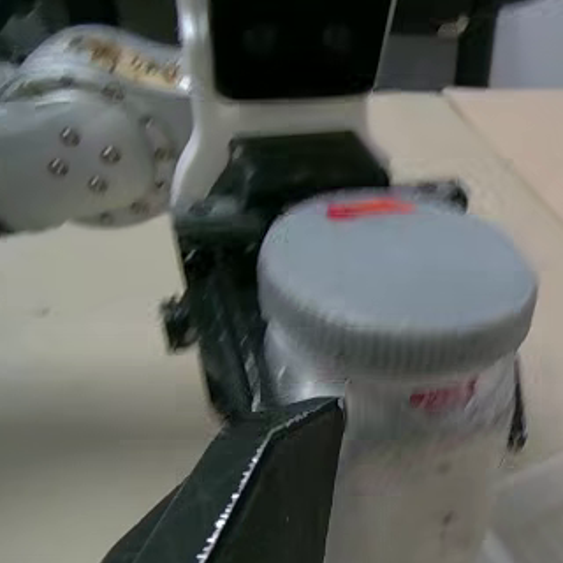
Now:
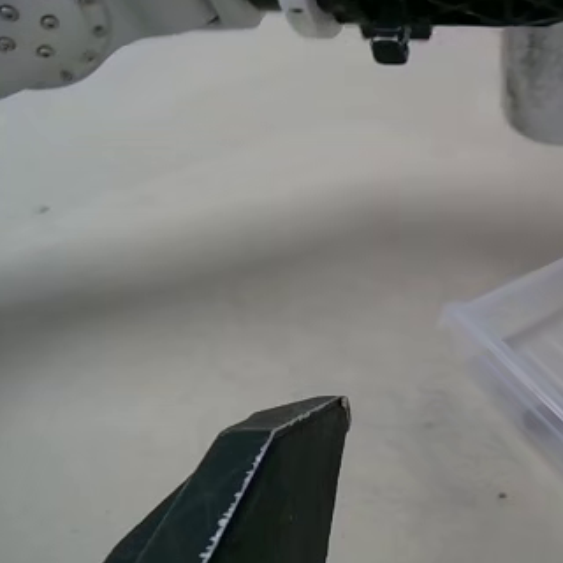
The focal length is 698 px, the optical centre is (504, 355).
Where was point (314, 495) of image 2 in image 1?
on the gripper
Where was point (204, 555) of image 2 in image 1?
on the gripper
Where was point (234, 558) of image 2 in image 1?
on the gripper
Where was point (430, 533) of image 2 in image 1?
out of view
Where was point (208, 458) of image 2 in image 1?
on the gripper
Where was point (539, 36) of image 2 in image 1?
moved
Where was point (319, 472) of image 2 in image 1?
on the gripper
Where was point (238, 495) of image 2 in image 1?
on the gripper
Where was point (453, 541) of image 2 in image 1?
out of view
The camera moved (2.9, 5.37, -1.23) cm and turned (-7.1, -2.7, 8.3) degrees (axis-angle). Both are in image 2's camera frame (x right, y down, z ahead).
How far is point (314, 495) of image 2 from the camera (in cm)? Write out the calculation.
Same point in image 1: it moves with the camera, so can't triangulate
Estimated depth ≈ 8.7 cm
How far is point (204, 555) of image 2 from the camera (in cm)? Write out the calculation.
Same point in image 1: it moves with the camera, so can't triangulate
Estimated depth ≈ 6.1 cm
